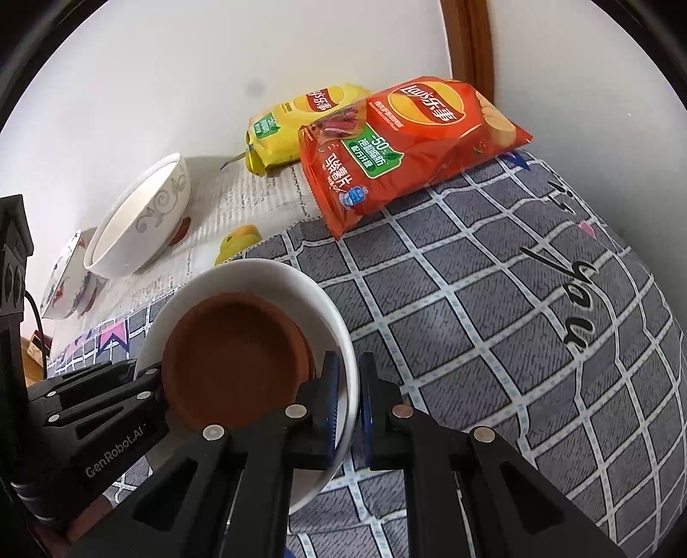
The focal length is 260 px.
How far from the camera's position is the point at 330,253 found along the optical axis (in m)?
0.19

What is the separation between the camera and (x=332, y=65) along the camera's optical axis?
0.908 feet

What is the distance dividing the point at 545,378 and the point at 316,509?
5.15 inches

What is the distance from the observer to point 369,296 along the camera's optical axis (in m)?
0.16

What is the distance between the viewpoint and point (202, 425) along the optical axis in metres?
0.10

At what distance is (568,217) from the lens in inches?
5.98

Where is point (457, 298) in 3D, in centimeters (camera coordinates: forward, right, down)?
(14.5, 6.3, 0.4)

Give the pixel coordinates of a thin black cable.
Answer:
(41, 331)

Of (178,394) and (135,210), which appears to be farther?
(135,210)

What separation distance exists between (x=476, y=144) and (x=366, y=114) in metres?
0.09

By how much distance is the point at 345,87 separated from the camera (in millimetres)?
255

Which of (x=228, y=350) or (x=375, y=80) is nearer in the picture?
(x=228, y=350)

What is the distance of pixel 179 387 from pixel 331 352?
0.08 metres

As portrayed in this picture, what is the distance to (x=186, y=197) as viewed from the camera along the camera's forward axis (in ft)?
0.84

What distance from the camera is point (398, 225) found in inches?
7.50

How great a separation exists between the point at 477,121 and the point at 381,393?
207 mm

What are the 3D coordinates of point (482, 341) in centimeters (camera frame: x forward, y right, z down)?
(12.7, 7.1, 2.6)
